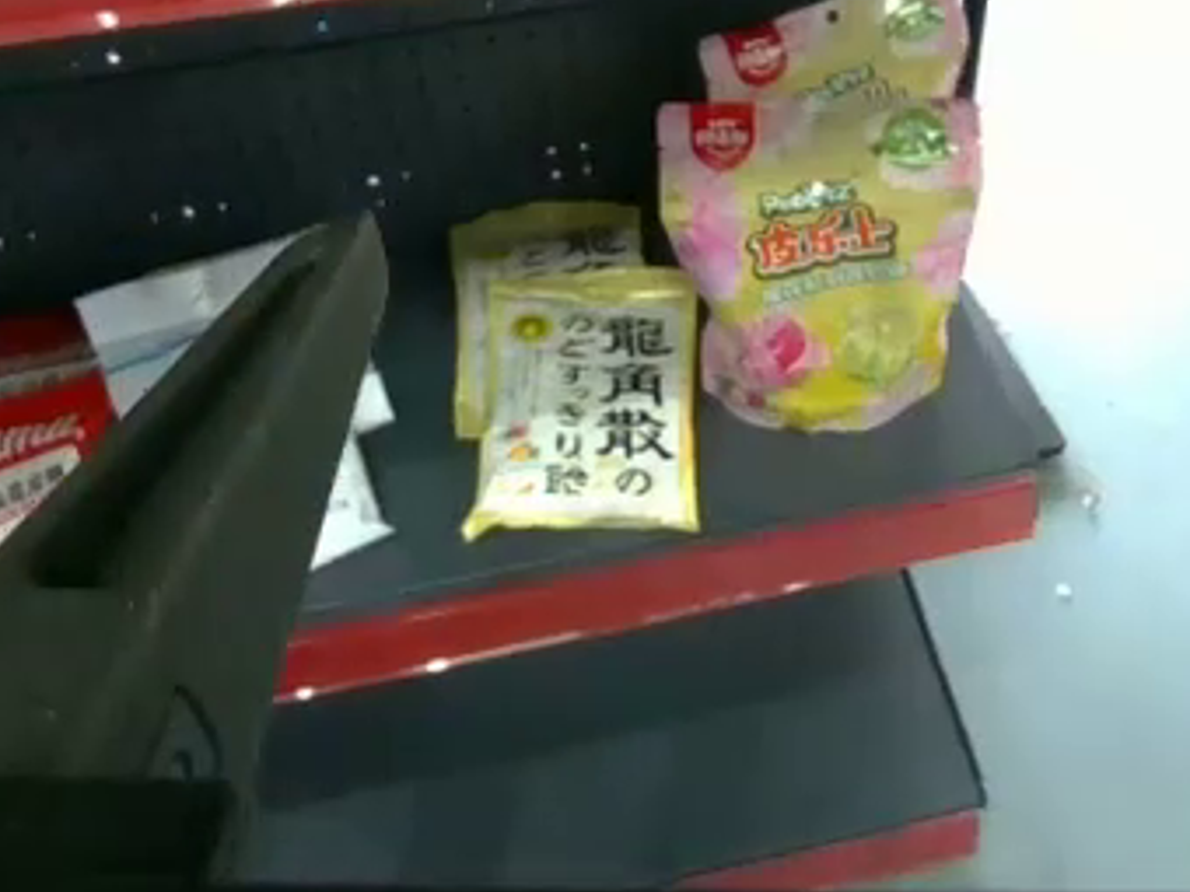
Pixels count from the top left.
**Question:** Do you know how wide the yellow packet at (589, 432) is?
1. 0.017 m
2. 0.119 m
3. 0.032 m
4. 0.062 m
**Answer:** 2. 0.119 m

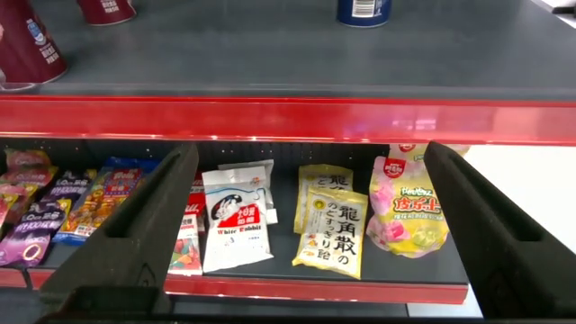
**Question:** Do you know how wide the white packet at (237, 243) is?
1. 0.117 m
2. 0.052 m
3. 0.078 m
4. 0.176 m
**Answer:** 1. 0.117 m

